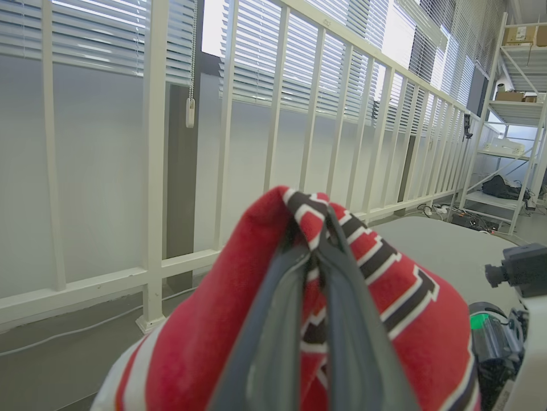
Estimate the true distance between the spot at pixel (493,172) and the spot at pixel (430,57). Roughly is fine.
2.06 m.
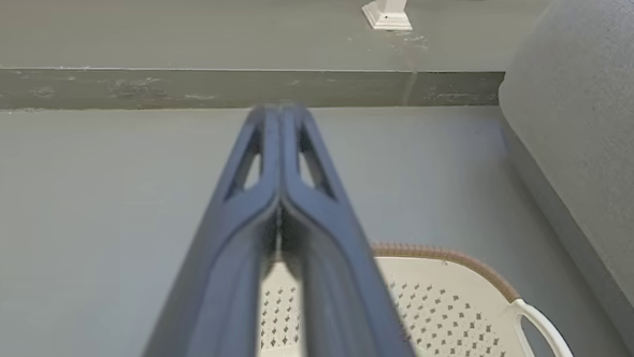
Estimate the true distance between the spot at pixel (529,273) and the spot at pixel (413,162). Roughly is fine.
0.20 m.
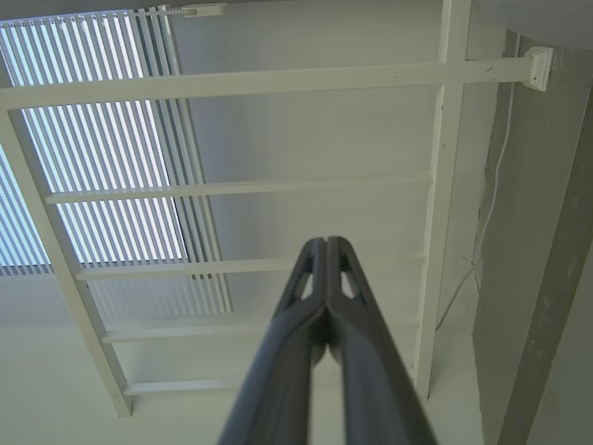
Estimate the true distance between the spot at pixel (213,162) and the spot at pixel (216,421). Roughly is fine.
0.69 m.
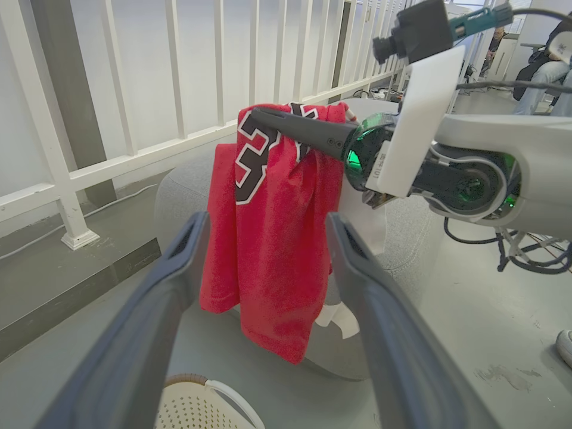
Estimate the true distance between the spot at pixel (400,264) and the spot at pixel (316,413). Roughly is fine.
0.34 m.
